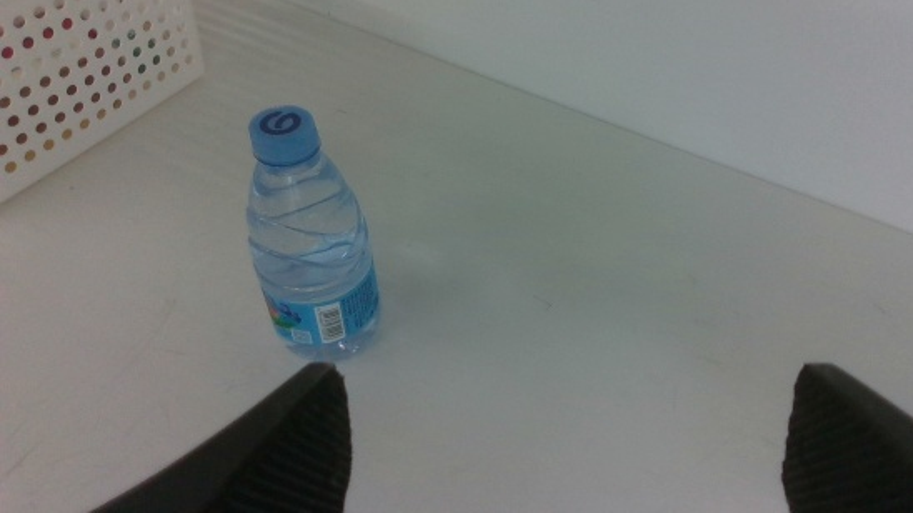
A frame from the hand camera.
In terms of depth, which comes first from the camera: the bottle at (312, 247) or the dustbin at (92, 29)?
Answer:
bottle
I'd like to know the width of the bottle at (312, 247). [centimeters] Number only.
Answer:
6.2
